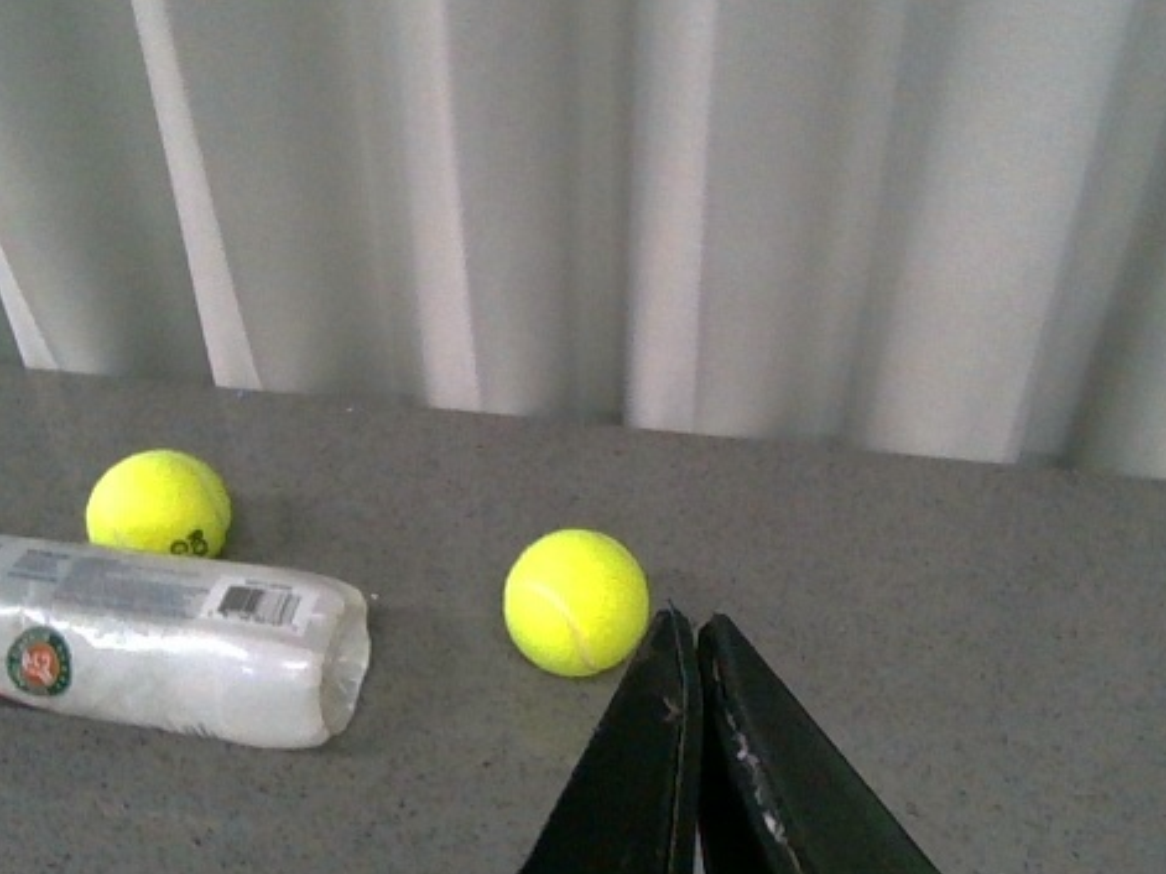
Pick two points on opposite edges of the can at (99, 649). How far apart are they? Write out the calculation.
Physical size ≈ 7.0 cm
Endpoints: (89, 717), (115, 551)
Size in the image = sqrt((115 - 89)^2 + (717 - 551)^2) = 168 px
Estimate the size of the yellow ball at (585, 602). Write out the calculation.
Physical size ≈ 6.7 cm
Endpoints: (503, 602), (647, 602)
Size in the image = 647 - 503 = 144 px
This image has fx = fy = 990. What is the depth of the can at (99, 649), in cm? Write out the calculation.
Depth = focal length * physical size / size in the image = 990 * 7.0 / 168 = 41.2 cm
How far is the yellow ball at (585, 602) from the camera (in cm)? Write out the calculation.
Depth = focal length * physical size / size in the image = 990 * 6.7 / 144 = 46.1 cm
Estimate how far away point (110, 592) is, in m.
0.41
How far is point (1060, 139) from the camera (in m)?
0.52
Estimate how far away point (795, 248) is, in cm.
59.4
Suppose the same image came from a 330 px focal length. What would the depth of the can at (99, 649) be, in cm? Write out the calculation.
Depth = focal length * physical size / size in the image = 330 * 7.0 / 168 = 13.8 cm
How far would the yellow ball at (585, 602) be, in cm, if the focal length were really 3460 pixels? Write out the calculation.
Depth = focal length * physical size / size in the image = 3460 * 6.7 / 144 = 161.0 cm
